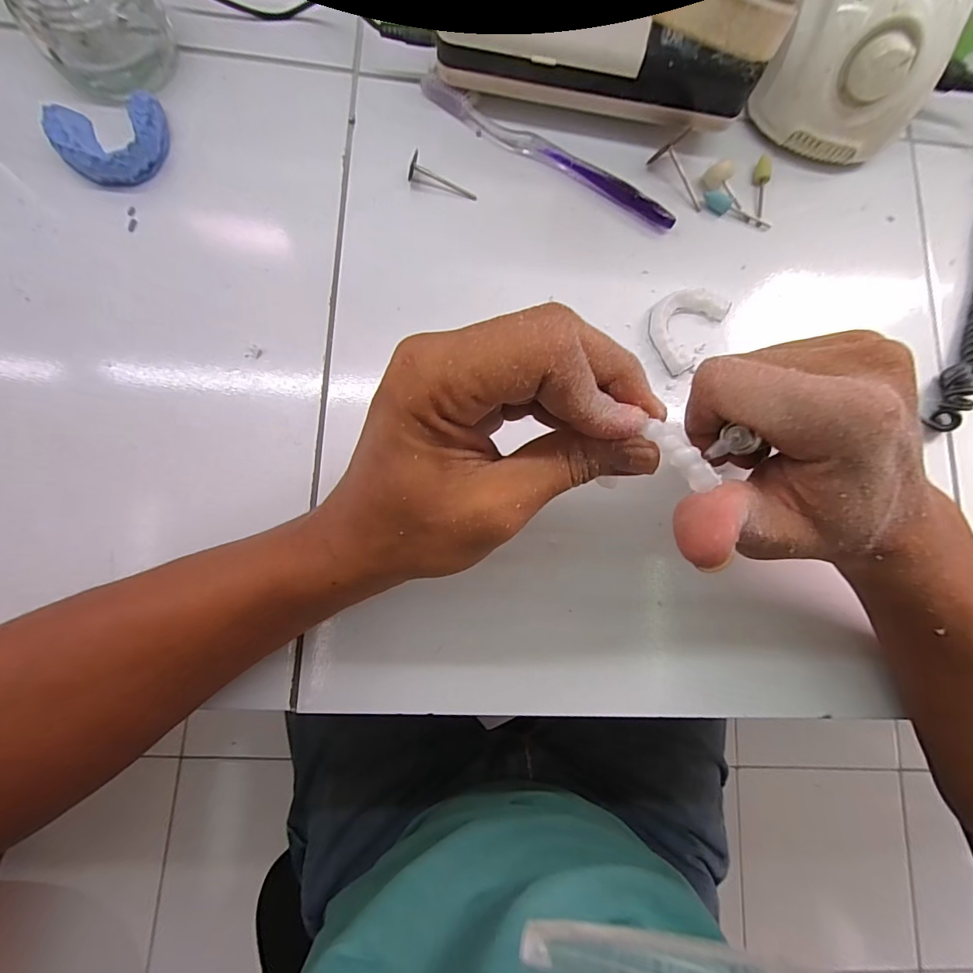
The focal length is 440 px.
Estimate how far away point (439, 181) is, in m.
0.274
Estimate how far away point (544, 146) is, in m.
0.284
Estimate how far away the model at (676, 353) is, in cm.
27.9
